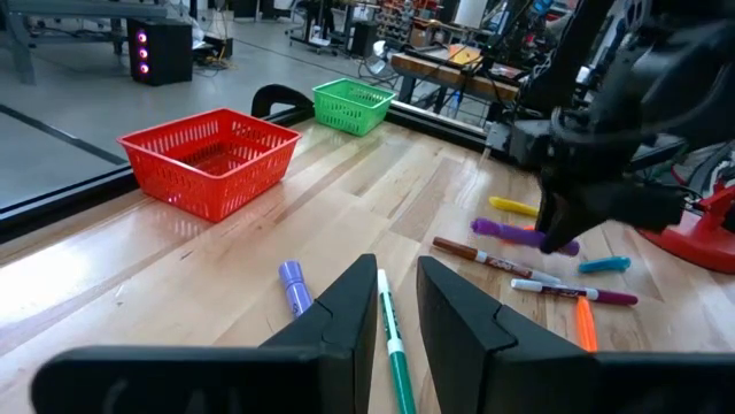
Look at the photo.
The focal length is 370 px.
**Question:** would the gripper's fingertips end up beyond the red basket at (210, 159) after going 50cm forward?
**Answer:** Yes.

**Question:** If the red basket at (210, 159) had to go to where the purple marker at (530, 237) is, what would the move be in the camera's left/right, up/down and forward/back directions? Give it in centimetres.
**Answer:** right: 36.5, down: 9.1, back: 4.5

**Question:** versus the green marker at (399, 362), is the purple marker at (530, 237) farther or closer in camera depth?
**Answer:** farther

**Question:** Which direction, right or left, gets the purple marker at (530, 237) over to the green marker at (399, 362)?
**Answer:** left

